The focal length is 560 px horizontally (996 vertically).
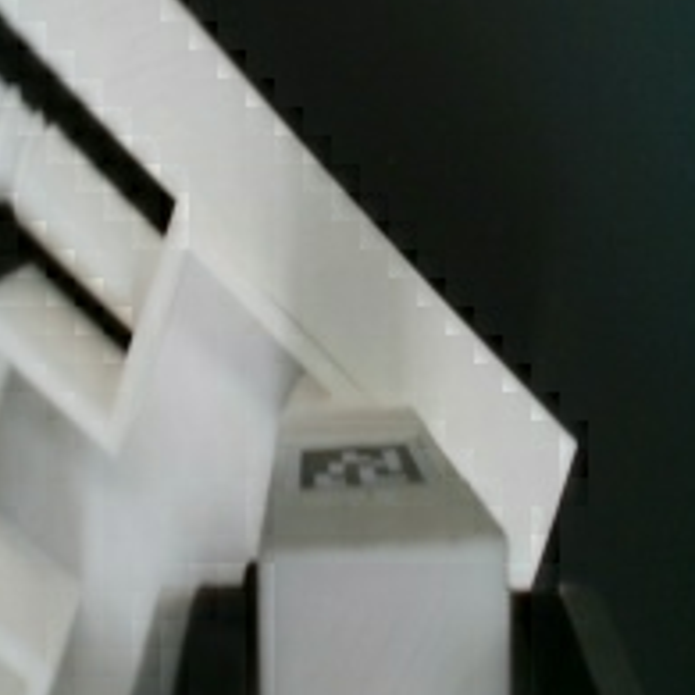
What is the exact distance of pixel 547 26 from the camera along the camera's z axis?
15.8 centimetres

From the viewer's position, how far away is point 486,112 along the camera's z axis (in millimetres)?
158

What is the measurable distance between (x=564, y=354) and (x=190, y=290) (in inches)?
4.27

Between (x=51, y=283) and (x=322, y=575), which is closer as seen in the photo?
(x=322, y=575)

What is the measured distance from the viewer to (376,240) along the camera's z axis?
0.415ft

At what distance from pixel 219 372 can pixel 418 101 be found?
0.224 ft

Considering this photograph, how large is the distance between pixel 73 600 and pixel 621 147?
0.166 m

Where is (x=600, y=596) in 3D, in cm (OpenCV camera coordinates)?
(7.9, 4.4, 18.0)

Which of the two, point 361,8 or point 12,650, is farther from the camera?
point 361,8

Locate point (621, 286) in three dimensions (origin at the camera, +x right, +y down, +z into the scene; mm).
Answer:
(82, -10, 170)

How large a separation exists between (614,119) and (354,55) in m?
0.077

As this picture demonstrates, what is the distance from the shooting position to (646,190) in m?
0.168

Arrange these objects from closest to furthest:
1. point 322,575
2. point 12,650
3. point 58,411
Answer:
point 322,575 < point 12,650 < point 58,411

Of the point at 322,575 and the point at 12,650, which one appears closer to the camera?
the point at 322,575

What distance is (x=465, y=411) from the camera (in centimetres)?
13.5

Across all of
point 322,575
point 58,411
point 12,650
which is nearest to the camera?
point 322,575

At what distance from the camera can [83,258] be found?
0.421ft

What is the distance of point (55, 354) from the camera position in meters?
0.124

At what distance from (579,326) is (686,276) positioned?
35 mm

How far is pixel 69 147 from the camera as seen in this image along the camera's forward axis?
129mm

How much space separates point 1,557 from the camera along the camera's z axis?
13.6 centimetres

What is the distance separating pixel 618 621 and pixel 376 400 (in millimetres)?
102

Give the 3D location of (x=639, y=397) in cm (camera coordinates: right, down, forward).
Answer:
(8.9, 0.9, 17.5)
